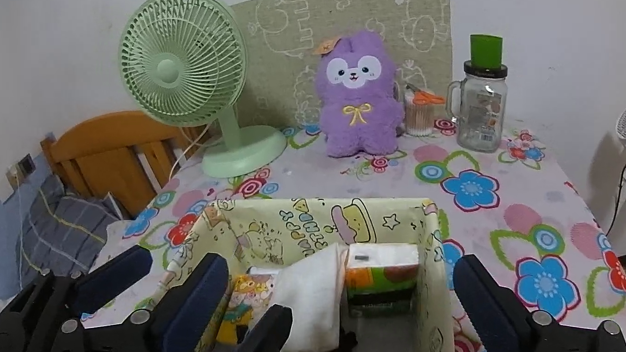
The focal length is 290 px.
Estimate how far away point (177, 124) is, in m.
0.403
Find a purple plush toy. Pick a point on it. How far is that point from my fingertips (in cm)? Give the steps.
Where the fingertips would meet: pixel (342, 255), depth ≈ 12.9 cm
Purple plush toy: pixel (359, 103), depth ≈ 43.5 cm
Forward = object depth - fingertip depth = 43.5 - 12.9 = 30.6 cm
Right of the fingertips ≈ 2.9 cm
Down from the fingertips ≈ -15.2 cm
Straight-line distance = √(forward² + right² + down²) = √(30.6² + 2.9² + (-15.2)²) = 34.3 cm
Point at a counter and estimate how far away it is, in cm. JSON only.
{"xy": [546, 226], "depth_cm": 27.9}
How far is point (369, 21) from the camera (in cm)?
47.0
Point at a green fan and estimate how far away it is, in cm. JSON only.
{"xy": [185, 83], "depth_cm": 33.7}
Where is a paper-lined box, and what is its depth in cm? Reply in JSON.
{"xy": [428, 305], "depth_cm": 15.4}
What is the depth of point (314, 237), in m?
0.242
